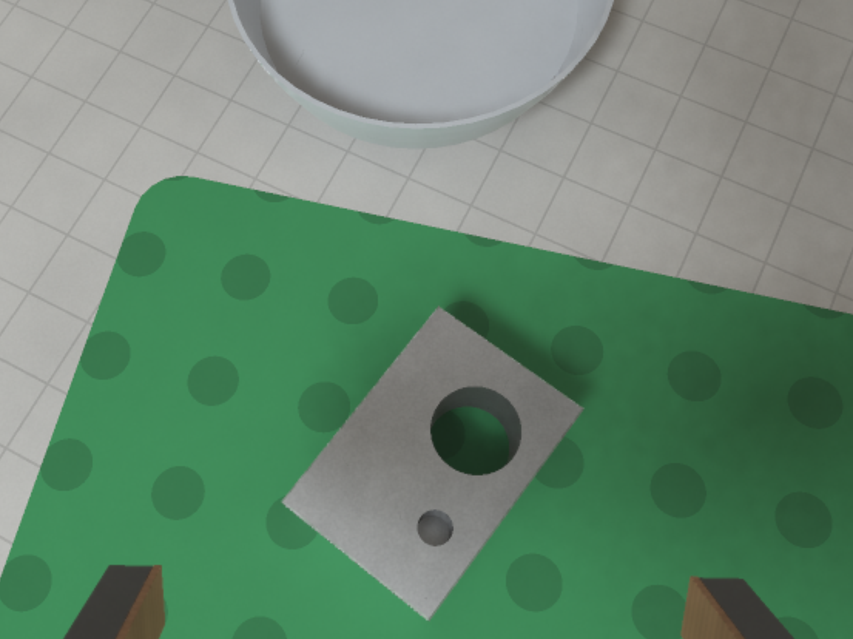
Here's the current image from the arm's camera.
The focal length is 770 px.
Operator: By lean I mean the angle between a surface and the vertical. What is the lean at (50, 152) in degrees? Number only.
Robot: 90
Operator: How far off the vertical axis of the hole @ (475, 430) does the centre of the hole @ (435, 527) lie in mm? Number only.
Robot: 27
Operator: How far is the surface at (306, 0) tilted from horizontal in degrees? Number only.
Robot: 0
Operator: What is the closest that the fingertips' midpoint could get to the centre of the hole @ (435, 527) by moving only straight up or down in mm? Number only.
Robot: 18
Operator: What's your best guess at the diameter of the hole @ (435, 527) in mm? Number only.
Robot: 9
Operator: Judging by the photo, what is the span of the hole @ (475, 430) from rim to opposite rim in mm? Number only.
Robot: 23
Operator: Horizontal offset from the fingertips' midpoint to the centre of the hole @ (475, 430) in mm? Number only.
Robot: 44
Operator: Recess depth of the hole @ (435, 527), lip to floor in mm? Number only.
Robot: 14
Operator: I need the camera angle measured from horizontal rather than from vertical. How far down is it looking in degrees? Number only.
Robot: 69
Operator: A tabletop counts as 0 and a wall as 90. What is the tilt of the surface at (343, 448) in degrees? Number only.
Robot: 0
